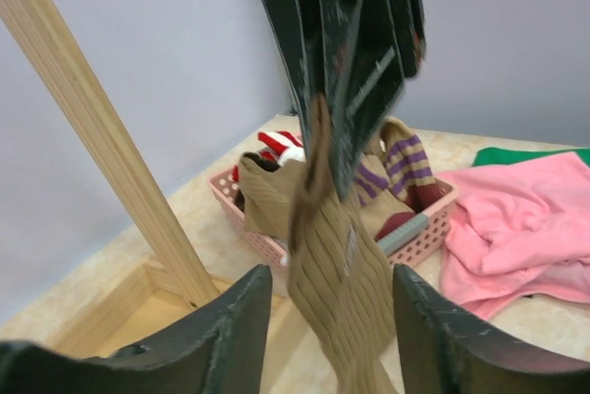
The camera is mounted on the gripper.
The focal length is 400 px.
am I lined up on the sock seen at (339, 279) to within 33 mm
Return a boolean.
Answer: true
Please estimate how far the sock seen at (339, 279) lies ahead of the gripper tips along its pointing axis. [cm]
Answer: 0.9
